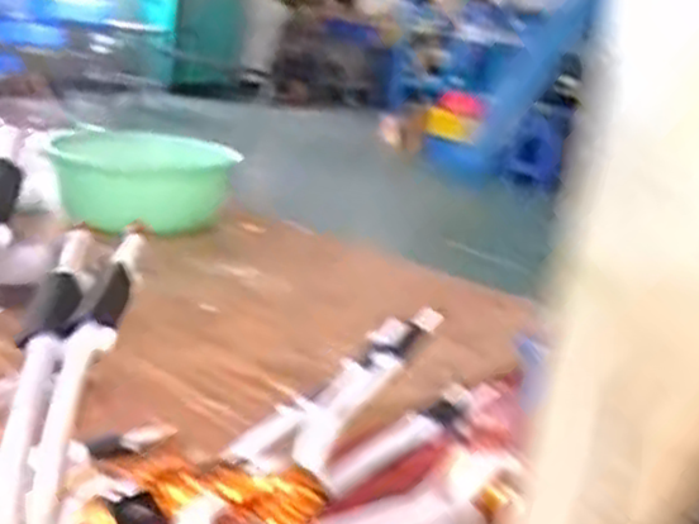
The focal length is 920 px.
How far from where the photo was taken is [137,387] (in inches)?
34.35

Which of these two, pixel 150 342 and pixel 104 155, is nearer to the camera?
pixel 150 342

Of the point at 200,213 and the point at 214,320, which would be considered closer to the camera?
the point at 214,320

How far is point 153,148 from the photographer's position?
5.036ft

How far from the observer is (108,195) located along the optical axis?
135.1 cm

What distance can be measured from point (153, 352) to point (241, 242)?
543mm

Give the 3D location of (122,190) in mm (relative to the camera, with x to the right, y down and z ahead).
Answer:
(-336, -106, 1352)

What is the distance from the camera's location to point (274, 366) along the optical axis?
1.040 meters

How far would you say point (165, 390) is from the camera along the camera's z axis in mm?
886

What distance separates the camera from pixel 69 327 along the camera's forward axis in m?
0.301

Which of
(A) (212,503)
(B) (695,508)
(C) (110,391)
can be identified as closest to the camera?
(B) (695,508)

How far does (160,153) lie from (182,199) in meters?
0.170

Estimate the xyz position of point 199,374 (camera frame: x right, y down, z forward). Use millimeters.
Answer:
(-152, 114, 930)

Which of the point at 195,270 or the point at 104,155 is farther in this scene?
the point at 104,155

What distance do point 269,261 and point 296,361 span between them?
377 millimetres

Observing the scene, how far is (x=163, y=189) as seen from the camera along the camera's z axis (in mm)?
1365

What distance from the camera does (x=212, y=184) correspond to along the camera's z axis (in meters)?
1.390

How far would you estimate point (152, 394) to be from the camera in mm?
876

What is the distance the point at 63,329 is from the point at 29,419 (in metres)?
0.034

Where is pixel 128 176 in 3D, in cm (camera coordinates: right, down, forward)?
(-32.7, -12.6, 135.6)

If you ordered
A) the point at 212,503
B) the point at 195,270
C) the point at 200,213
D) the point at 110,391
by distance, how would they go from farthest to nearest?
the point at 200,213 → the point at 195,270 → the point at 110,391 → the point at 212,503

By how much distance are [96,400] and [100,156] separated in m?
0.762

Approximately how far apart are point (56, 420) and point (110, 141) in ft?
4.380
